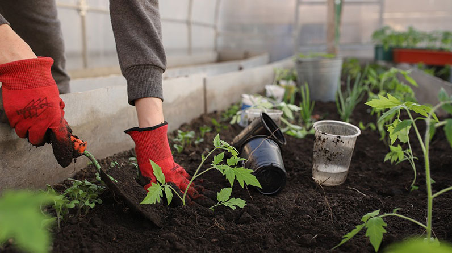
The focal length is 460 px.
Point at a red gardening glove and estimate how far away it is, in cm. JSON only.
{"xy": [159, 156], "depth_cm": 94.4}
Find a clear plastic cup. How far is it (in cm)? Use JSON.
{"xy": [333, 151], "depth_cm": 105.0}
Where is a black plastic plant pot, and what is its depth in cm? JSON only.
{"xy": [265, 163], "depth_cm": 98.5}
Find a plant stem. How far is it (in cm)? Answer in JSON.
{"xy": [428, 178], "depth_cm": 72.4}
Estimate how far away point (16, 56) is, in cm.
83.6
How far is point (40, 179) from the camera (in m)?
0.954
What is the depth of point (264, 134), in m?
1.095
